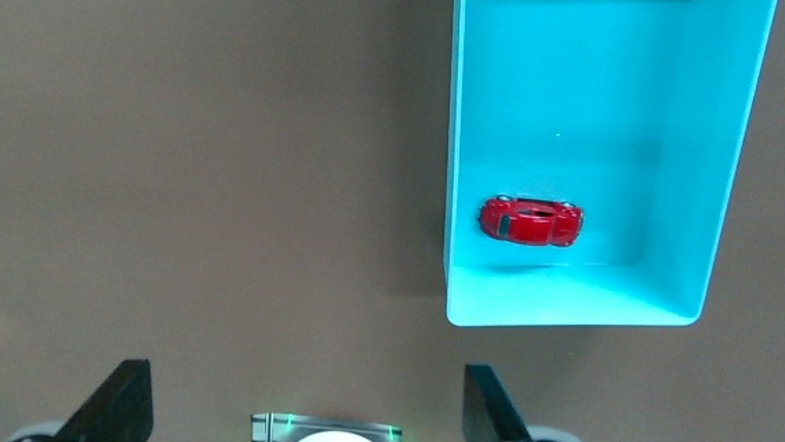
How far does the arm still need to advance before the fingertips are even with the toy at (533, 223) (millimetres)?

around 375mm

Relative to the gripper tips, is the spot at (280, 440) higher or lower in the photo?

lower

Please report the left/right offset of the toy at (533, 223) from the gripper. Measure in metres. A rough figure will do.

right 0.20m

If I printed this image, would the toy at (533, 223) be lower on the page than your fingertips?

no

